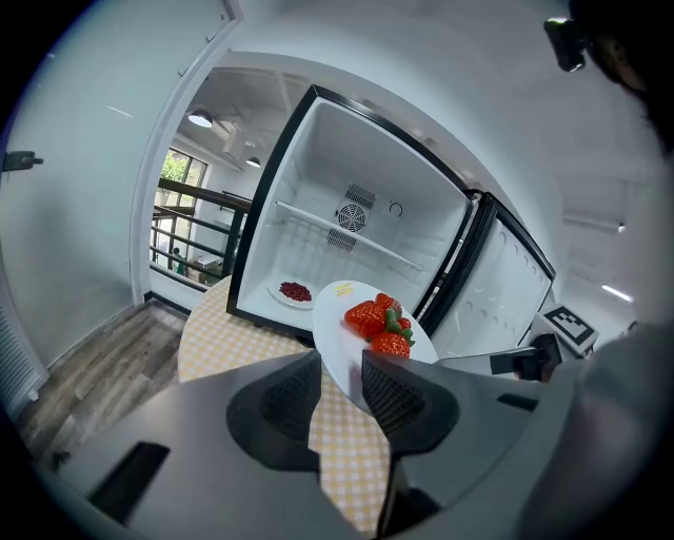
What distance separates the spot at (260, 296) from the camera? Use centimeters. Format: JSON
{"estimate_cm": 34}
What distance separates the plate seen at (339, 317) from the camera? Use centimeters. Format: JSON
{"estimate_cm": 14}
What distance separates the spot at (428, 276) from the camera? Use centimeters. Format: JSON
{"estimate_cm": 34}
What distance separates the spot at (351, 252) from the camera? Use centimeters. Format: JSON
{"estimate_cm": 50}
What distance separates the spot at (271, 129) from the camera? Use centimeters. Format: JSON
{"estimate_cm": 311}
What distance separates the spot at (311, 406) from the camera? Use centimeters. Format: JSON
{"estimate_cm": 9}
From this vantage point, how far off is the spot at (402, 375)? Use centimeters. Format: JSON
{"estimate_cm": 7}
